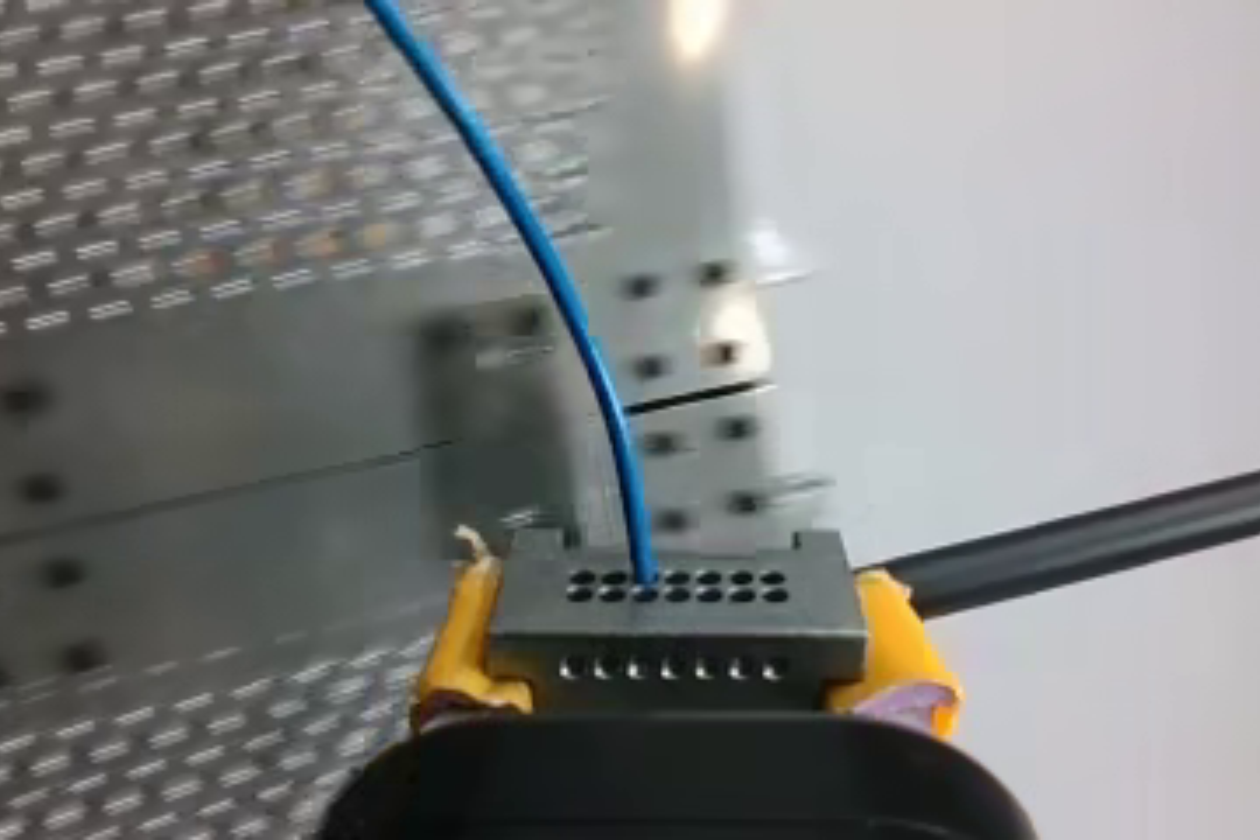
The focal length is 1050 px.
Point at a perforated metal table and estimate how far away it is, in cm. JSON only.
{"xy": [127, 176], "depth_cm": 35.7}
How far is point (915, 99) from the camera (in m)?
0.43
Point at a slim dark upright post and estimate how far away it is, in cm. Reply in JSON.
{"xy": [1142, 526], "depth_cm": 48.2}
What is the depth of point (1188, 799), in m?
0.50
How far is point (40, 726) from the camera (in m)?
0.37
